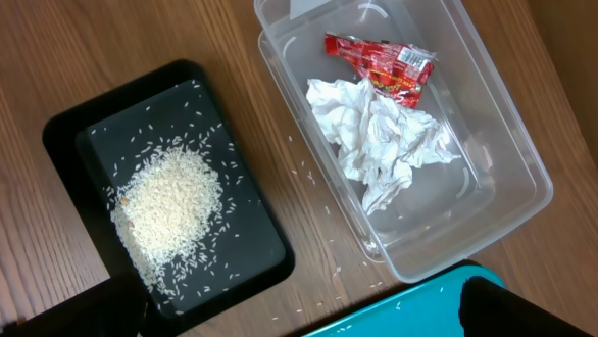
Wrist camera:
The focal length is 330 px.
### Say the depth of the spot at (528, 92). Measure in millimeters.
Somewhere near 440 mm.

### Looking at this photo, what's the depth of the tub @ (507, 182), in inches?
Roughly 14.9 in from the viewpoint.

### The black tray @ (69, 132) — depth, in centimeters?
That's 38.1 cm.

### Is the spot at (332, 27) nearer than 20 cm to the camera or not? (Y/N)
N.

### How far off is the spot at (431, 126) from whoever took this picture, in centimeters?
Around 40.5 cm.

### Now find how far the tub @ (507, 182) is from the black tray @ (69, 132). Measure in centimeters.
50.8 cm or so.

